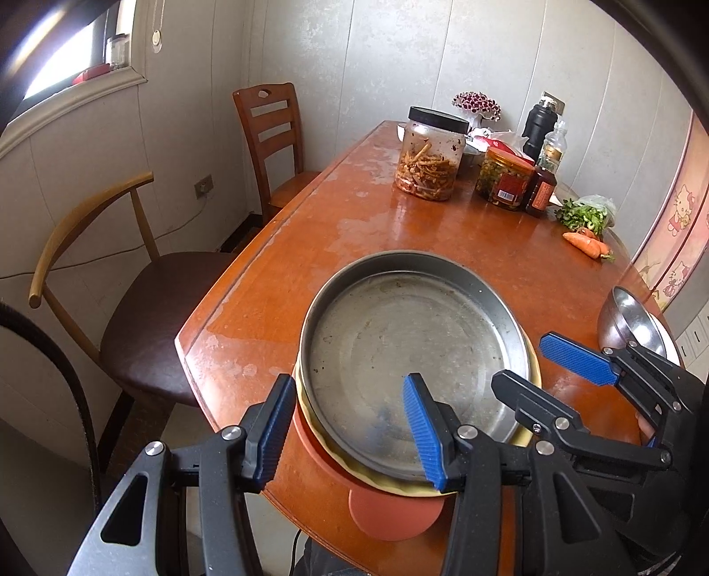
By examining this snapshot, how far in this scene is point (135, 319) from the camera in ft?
1.751

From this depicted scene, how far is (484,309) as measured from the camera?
169mm

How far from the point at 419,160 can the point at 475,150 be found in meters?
0.251

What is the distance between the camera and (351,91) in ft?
2.981

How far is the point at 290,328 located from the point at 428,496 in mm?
151

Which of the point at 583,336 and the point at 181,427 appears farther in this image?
the point at 181,427

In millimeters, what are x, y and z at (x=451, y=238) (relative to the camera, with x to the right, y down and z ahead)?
(126, -90, 320)

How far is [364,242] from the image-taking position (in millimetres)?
290

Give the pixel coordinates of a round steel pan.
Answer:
(399, 337)

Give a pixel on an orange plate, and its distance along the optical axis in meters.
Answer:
(395,514), 0.101 meters

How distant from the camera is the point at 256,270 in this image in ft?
0.798

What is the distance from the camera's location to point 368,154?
1.698 ft

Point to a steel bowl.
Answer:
(629,324)

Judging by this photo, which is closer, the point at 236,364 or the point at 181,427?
the point at 236,364

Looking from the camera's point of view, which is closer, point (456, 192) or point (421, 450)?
point (421, 450)

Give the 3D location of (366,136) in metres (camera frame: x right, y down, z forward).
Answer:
(0.039, -0.475, 0.639)

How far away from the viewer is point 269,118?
84.9 centimetres

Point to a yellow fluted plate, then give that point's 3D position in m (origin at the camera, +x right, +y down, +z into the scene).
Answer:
(399,488), at (0.022, 0.084, 0.107)

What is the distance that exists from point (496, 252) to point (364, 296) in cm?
24.1

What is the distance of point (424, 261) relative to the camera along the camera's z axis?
17.6cm

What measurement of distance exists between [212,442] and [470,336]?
0.156 metres
